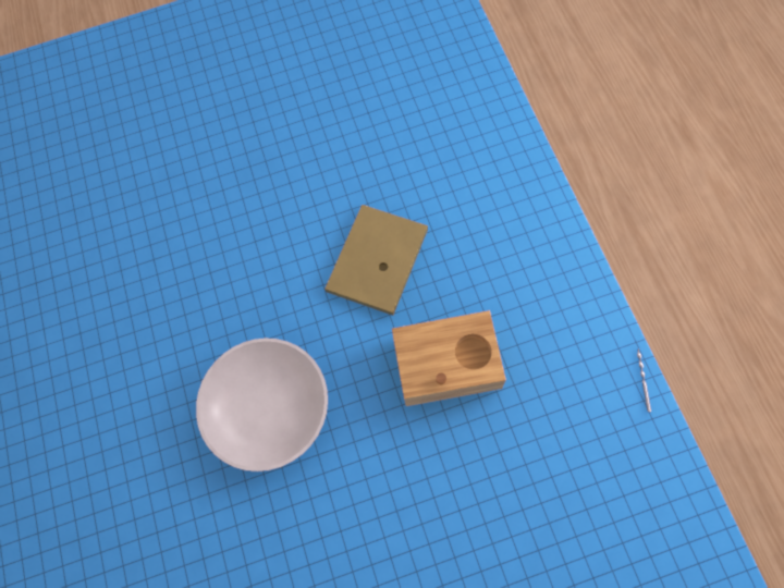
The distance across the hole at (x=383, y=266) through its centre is 1.0 cm.
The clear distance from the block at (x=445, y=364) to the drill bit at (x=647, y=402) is 12.8 cm.
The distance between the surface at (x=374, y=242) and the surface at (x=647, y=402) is 29.9 cm.
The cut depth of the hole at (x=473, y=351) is 1.4 cm.
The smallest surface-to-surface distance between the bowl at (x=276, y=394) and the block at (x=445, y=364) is 6.8 cm.
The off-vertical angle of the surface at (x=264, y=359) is 53°.
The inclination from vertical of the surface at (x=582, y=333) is 90°.
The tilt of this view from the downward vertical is 20°.
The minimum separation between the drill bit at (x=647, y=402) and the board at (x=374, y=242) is 22.7 cm.
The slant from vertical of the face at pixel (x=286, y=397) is 90°.
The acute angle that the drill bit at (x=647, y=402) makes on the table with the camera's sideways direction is 87°.
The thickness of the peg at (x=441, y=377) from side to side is 0.9 cm.
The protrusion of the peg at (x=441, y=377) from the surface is 0.8 cm.
